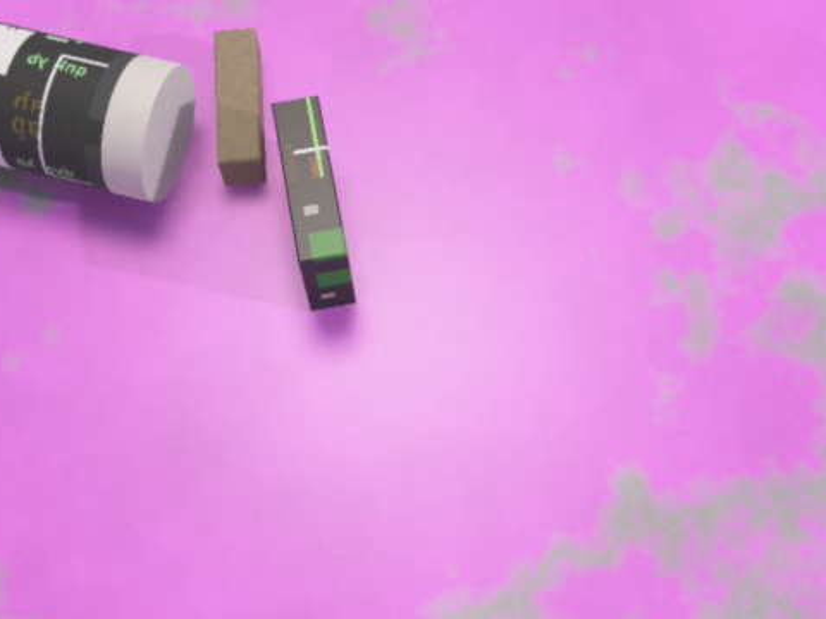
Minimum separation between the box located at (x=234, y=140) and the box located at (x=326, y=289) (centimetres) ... 0.7
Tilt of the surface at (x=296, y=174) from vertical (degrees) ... 90
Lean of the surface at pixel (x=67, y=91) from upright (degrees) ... 78
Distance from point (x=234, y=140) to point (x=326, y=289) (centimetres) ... 6.9
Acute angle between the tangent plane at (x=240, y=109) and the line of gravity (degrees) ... 90
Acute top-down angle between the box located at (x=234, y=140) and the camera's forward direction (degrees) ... 1
